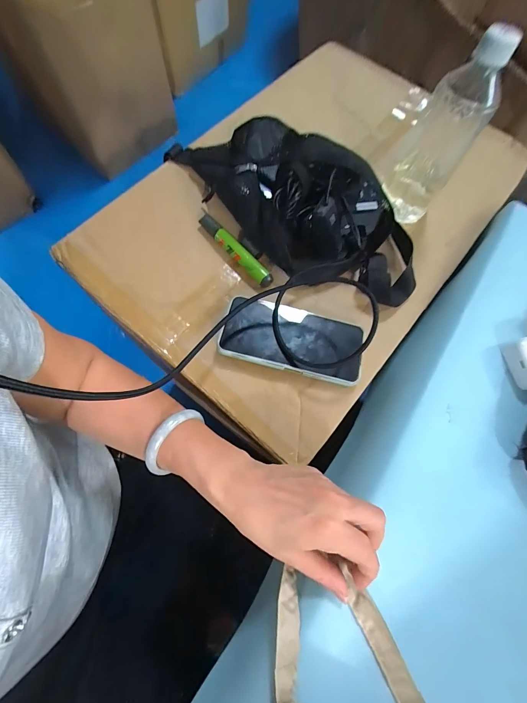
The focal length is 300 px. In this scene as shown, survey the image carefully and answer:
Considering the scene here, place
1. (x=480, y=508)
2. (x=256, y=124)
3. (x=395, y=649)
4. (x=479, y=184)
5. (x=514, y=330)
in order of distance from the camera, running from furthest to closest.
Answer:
1. (x=479, y=184)
2. (x=256, y=124)
3. (x=514, y=330)
4. (x=480, y=508)
5. (x=395, y=649)

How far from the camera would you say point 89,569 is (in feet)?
1.138

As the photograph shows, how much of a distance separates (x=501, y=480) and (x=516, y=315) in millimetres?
178

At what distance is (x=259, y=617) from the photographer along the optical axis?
307 millimetres

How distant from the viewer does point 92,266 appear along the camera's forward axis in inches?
14.56

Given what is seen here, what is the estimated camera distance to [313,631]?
24.9cm

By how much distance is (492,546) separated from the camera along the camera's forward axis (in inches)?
10.69

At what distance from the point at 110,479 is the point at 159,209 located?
35.9cm

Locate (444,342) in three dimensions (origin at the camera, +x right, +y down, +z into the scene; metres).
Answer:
(0.201, -0.010, 0.336)

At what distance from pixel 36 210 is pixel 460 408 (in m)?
1.368

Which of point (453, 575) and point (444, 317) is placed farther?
point (444, 317)

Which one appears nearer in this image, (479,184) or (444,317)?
(444,317)

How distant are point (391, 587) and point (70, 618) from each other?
34.4 centimetres

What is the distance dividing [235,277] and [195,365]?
0.132 meters

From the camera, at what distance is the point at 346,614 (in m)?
0.252

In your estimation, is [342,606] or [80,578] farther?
[80,578]

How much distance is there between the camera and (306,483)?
0.248m

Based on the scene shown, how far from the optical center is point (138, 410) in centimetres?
29.4

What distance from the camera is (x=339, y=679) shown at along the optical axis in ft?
0.782

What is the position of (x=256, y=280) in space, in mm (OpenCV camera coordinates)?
(-9, -90, 386)

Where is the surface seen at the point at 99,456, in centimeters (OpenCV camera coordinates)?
(-21.0, 13.4, 38.8)

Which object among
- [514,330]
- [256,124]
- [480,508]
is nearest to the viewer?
[480,508]

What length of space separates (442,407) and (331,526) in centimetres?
17.1
